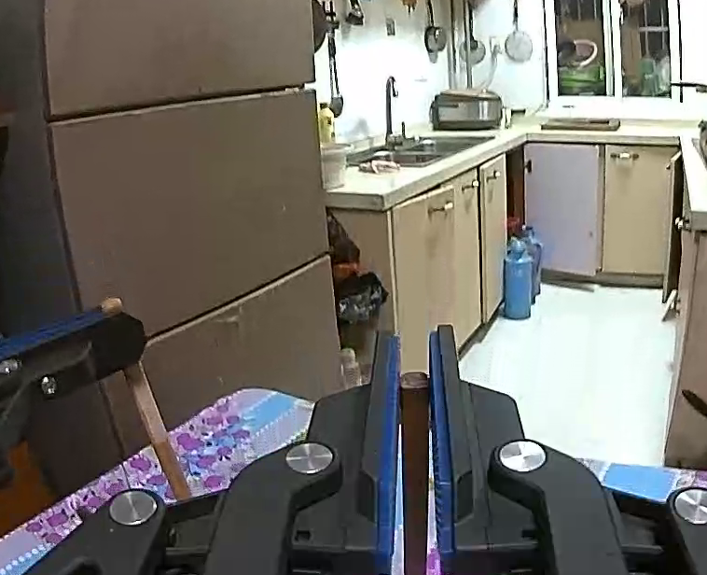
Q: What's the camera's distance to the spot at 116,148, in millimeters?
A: The depth is 755 mm.
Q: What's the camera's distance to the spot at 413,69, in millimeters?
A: The depth is 2710 mm.
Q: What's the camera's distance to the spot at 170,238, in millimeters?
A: The depth is 862 mm.
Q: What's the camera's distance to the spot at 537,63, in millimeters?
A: The depth is 2909 mm.
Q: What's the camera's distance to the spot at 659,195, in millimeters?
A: The depth is 2376 mm.
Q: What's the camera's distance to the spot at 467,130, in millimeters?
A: The depth is 2837 mm.
